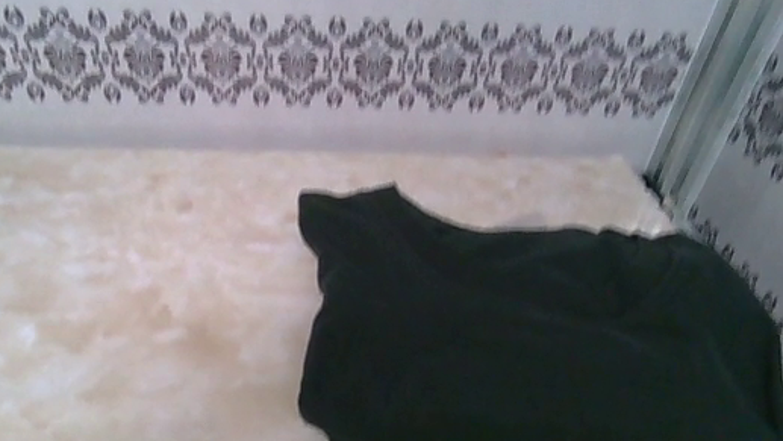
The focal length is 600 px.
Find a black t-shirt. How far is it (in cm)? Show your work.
Position in the image: (532, 358)
Opposite edges: (312, 329), (779, 329)
Apparent span = 779 - 312 = 467 px
True span ≈ 22.6 cm
Distance from the camera = focal length · true span / apparent span = 600 · 22.6 / 467 = 29.0 cm
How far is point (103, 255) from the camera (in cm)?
39.0
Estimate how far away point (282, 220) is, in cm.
42.9
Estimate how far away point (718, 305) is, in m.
0.30
